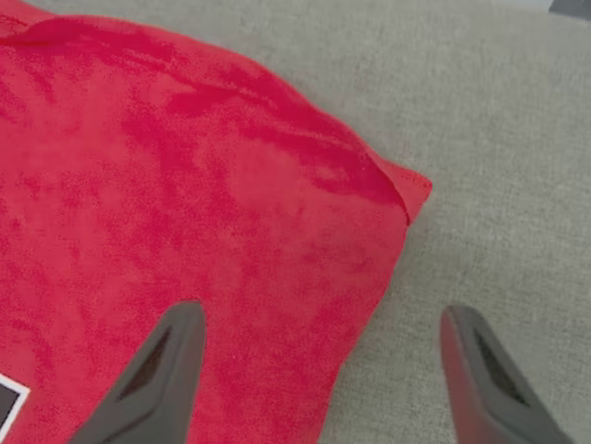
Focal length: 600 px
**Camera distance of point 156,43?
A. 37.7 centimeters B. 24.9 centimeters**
B.

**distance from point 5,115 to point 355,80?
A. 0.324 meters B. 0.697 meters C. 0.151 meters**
C.

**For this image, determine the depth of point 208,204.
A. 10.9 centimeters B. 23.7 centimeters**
B.

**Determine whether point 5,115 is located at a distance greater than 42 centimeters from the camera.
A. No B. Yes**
A.

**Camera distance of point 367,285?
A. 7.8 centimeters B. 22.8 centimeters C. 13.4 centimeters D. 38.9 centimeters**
B.

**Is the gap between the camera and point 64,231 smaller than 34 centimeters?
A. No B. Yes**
B.

